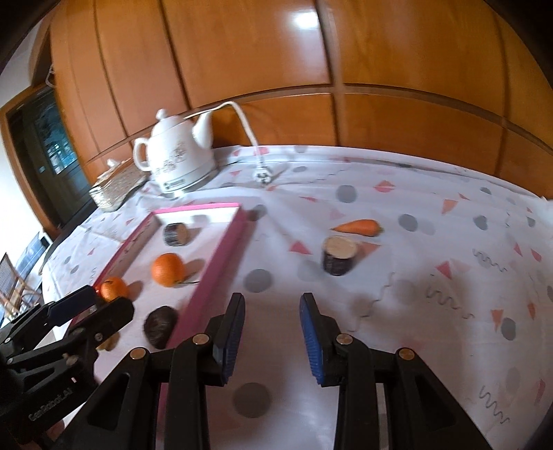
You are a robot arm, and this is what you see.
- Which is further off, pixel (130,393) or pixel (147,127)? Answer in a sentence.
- Pixel (147,127) lies farther out.
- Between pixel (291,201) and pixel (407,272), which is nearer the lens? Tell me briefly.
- pixel (407,272)
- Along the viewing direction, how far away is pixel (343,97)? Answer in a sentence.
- The camera is 13.1 in from pixel (343,97).
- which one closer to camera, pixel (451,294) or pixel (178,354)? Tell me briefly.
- Pixel (178,354).
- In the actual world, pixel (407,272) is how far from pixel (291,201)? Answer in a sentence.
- I get 7.2 in.
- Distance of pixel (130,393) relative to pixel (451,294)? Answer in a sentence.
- I get 10.4 in.
